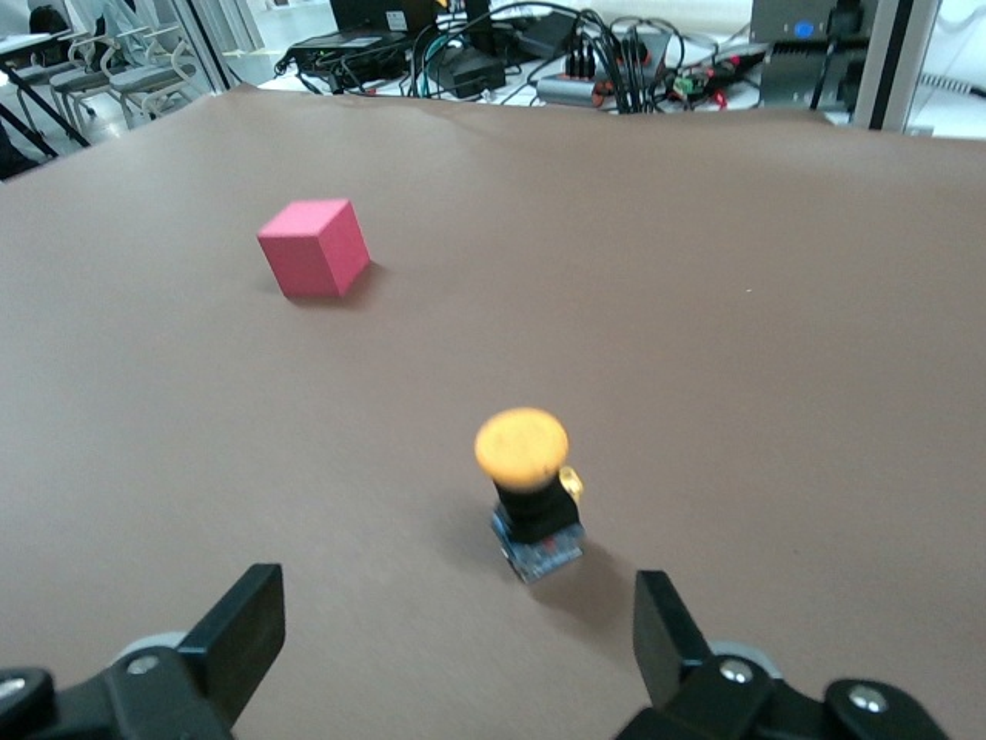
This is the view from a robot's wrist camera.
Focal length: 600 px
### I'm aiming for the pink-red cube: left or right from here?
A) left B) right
A)

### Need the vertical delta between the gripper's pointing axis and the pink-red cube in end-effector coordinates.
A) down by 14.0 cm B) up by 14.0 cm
B)

